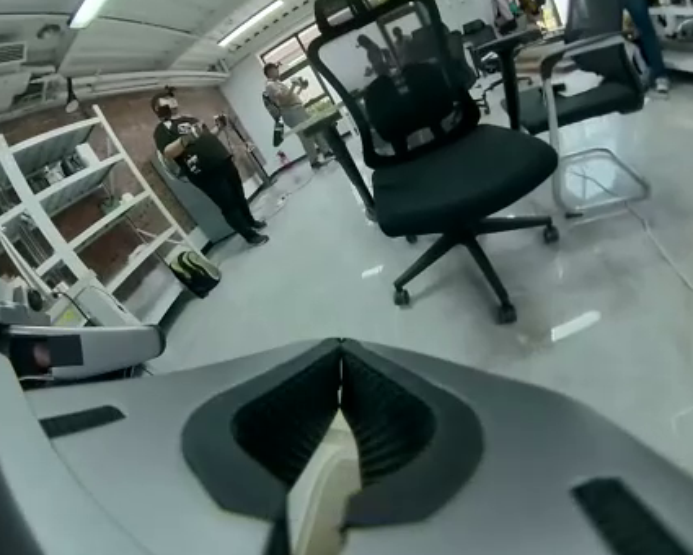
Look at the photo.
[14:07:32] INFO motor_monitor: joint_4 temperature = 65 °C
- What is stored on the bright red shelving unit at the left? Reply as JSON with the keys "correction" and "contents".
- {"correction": "The shelving unit at the left is white, not red.", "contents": "assorted items that are hard to make out"}
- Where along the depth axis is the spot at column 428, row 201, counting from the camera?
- 57 centimetres
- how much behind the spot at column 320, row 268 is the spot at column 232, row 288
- 40 centimetres
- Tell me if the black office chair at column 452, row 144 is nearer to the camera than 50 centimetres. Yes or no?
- No
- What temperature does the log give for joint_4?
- The log gives a temperature of 65 °C for joint_4.
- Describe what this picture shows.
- A wide-angle view over a grey and black gripper shows a workroom with a shiny pale floor, black wheeled chairs, white shelves and a few people standing in the background.
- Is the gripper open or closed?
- It looks closed.
